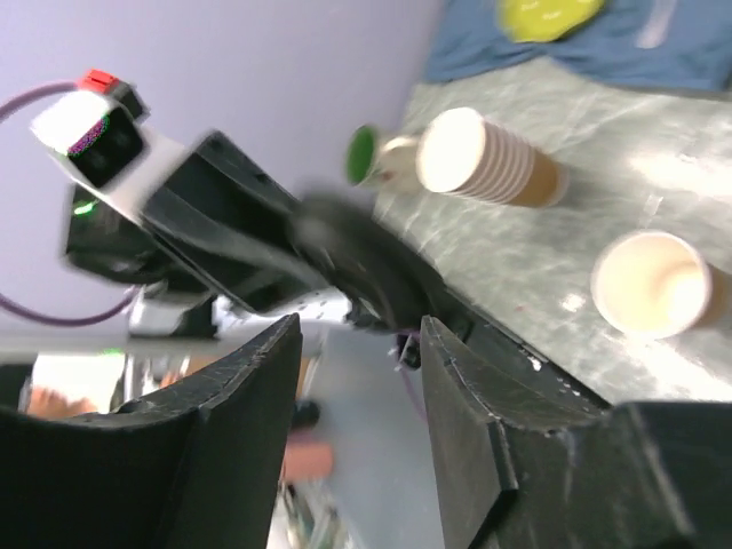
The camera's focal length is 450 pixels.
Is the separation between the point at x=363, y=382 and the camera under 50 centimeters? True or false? False
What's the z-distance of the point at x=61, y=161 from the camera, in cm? 24.5
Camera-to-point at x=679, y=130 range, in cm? 44.7
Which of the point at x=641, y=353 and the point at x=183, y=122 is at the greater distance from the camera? point at x=183, y=122
